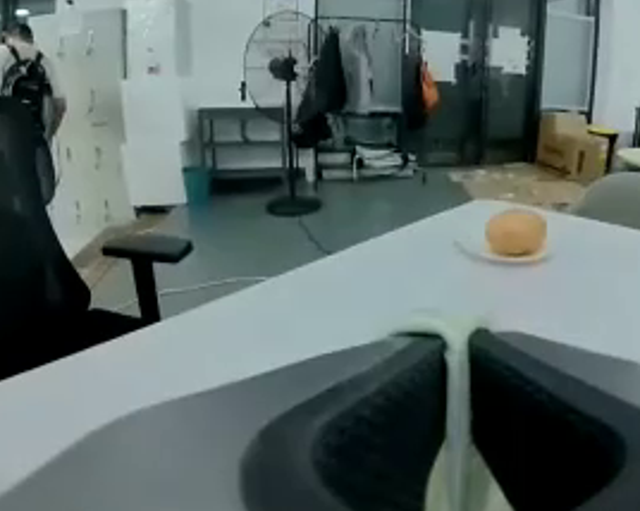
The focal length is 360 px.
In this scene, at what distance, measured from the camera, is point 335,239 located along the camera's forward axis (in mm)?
2288

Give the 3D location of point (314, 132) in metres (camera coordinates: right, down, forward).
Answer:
(-0.086, -1.037, 3.026)

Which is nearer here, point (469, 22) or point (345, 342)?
point (345, 342)

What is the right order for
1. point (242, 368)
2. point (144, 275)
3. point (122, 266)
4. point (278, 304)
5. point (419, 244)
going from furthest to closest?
point (122, 266) > point (144, 275) > point (419, 244) > point (278, 304) > point (242, 368)

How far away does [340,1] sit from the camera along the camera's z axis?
2770 millimetres

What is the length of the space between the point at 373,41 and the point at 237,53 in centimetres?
123.2

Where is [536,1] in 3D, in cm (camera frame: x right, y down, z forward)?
(217.7, -269.9, 268.7)

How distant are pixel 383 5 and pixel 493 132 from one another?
178.9 centimetres

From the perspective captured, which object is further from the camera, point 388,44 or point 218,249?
point 388,44

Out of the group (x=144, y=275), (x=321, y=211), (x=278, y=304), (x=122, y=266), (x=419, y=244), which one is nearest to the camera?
(x=278, y=304)

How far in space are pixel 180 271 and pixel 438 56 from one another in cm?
290.8

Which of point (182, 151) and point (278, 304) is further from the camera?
point (182, 151)

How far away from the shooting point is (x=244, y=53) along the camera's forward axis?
9.162ft

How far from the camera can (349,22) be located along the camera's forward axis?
2.77m

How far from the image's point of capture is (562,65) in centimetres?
299.8

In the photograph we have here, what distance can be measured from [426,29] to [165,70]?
2.36m

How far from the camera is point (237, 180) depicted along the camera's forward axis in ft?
10.62

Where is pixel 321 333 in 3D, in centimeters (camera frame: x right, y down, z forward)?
(0.0, 7.6, 36.8)

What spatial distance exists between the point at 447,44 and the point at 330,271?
3.46 metres

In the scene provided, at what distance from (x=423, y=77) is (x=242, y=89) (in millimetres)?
1629

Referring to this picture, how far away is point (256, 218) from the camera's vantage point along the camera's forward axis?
2681 mm

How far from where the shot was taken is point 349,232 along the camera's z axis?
2.36 metres

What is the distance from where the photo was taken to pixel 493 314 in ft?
1.15
